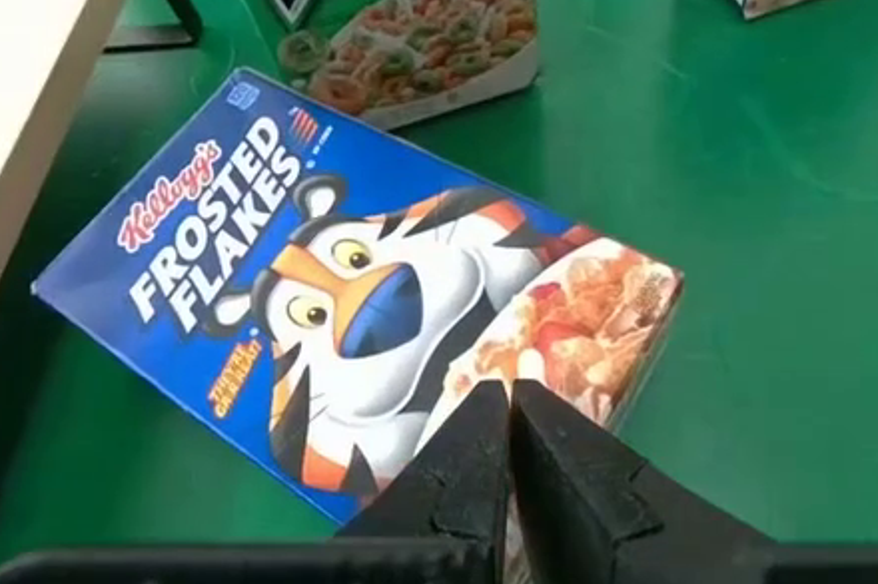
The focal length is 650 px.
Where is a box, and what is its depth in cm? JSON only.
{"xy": [310, 276], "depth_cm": 12.5}
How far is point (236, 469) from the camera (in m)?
0.157
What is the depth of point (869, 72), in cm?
18.3
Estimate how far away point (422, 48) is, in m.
0.172
